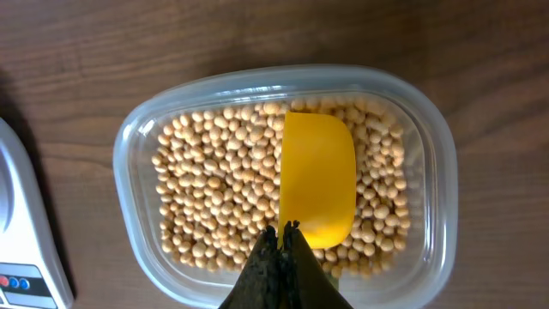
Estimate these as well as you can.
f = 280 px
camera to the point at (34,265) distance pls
Around 0.257 m.

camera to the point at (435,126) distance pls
Around 0.108 m.

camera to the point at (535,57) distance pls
Around 0.152 m.

